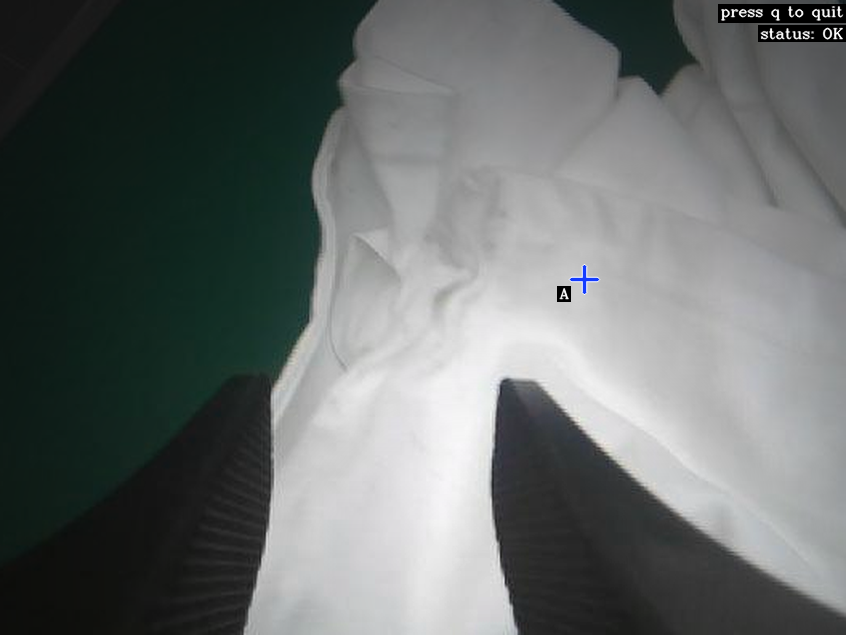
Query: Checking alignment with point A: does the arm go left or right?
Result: Right
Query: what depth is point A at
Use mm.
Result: 247 mm
